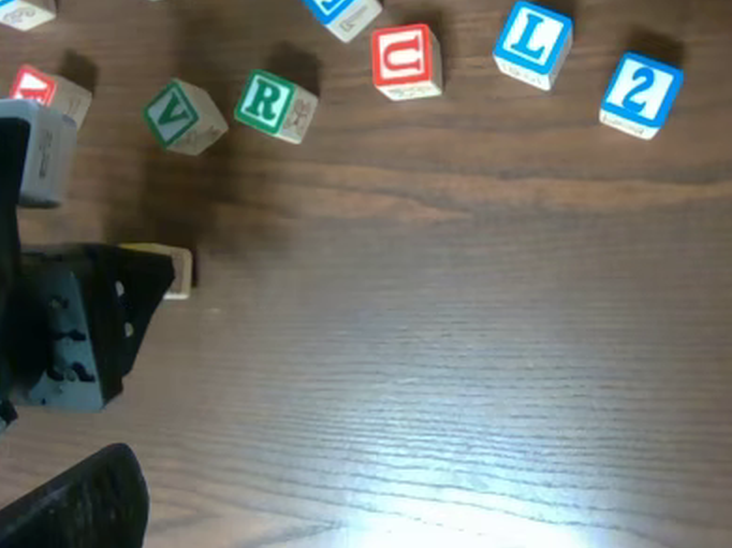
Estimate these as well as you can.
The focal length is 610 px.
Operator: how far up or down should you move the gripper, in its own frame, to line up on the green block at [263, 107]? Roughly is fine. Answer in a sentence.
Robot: The up/down offset of the green block at [263, 107] from the tool axis, in the end effector's frame, is 7 mm up.
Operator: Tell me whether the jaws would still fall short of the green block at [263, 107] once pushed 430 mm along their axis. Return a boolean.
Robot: False
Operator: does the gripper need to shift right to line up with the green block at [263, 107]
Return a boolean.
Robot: False
